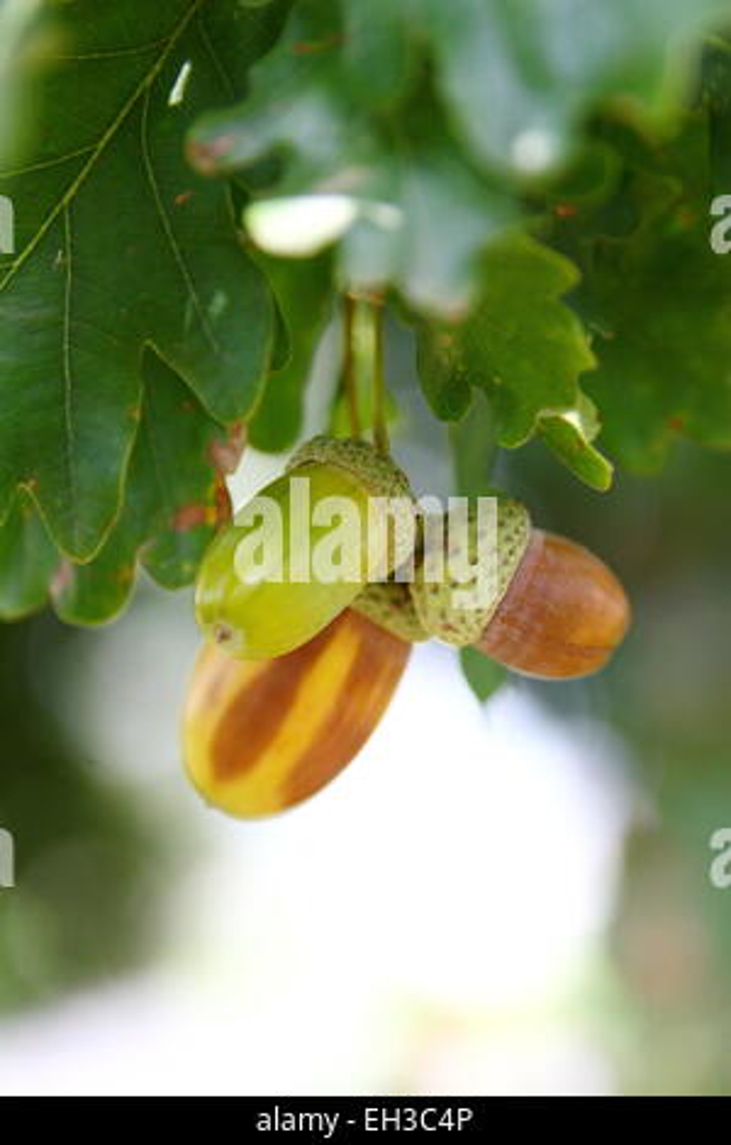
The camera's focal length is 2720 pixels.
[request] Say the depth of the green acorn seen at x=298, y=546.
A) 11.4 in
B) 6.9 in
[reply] A) 11.4 in
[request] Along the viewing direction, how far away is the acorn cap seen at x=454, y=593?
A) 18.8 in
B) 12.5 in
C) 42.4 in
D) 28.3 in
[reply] B) 12.5 in
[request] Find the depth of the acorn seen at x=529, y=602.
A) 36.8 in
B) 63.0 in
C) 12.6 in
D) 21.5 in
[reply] C) 12.6 in
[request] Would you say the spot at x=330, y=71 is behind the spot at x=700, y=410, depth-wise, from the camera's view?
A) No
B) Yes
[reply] A) No
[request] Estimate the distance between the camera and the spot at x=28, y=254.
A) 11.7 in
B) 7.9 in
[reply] A) 11.7 in
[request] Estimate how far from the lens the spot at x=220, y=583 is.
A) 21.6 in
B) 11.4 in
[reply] B) 11.4 in
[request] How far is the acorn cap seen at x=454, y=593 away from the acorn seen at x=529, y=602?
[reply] 0.4 in
